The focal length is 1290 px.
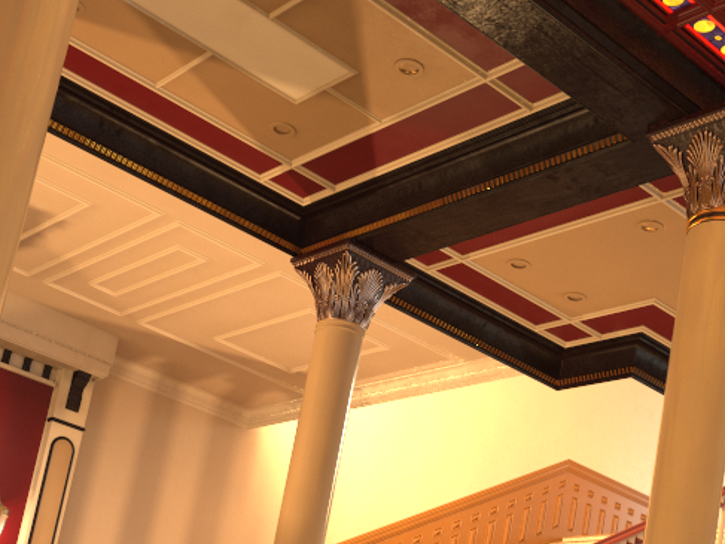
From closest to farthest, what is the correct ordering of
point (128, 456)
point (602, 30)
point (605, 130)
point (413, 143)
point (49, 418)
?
point (602, 30), point (605, 130), point (413, 143), point (49, 418), point (128, 456)

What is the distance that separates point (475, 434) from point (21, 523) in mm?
6881

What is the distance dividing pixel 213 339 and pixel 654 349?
439 cm

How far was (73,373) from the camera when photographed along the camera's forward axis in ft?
43.5

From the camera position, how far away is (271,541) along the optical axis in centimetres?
1486

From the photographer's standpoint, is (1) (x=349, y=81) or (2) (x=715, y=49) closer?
(2) (x=715, y=49)

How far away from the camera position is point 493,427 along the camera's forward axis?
1766cm

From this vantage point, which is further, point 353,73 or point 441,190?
point 441,190

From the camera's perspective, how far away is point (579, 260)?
976 centimetres

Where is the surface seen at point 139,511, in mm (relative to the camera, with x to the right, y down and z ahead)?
(-2396, 2556, 13789)

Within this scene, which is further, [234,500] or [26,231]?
[234,500]

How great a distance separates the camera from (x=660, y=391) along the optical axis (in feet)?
36.3

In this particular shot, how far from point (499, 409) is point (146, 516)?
584cm

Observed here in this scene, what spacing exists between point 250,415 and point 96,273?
12.1 ft

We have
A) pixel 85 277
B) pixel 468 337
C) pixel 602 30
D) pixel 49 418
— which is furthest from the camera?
pixel 49 418

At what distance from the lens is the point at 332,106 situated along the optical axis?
27.6ft

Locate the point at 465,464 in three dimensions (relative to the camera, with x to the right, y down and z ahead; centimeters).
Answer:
(140, 253, 1718)

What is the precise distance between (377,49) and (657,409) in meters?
13.5

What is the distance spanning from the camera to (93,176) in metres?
10.1

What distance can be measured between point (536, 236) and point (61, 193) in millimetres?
3712

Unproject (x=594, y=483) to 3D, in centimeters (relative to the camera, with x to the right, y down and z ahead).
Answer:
(343, 305, 1882)

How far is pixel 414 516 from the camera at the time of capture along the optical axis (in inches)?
646

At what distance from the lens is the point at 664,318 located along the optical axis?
10454 mm
